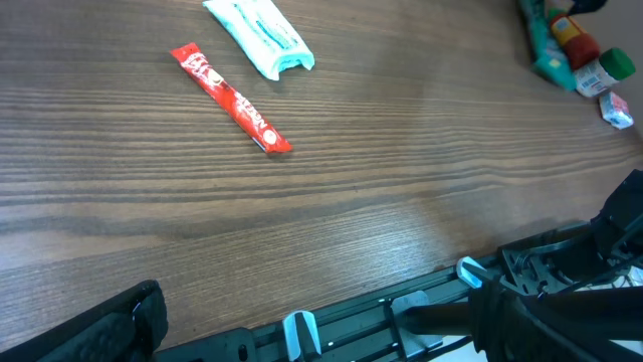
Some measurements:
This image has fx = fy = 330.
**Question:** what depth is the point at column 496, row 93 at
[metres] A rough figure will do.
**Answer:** 0.56

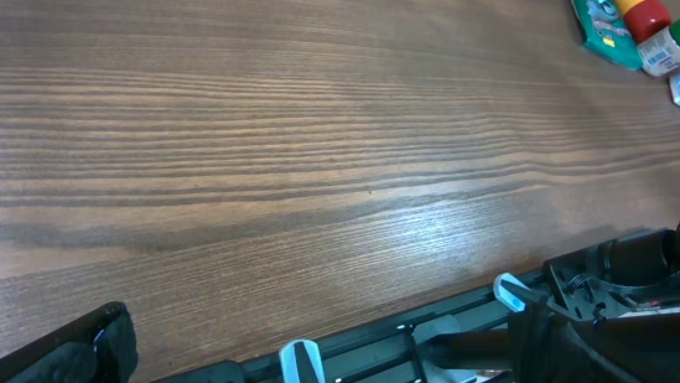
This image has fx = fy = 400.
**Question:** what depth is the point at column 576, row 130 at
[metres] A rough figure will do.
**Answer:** 0.54

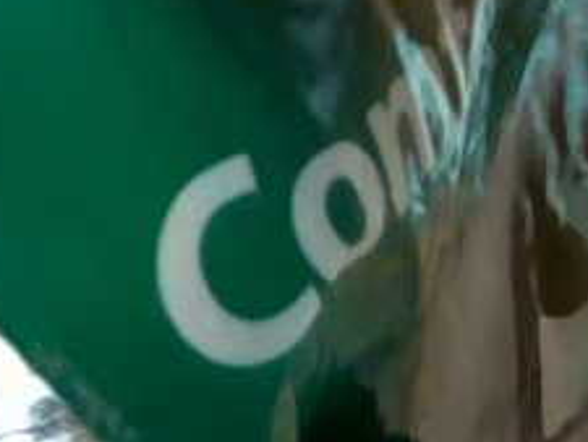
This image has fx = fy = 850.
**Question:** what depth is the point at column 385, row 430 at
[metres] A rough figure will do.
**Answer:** 0.08

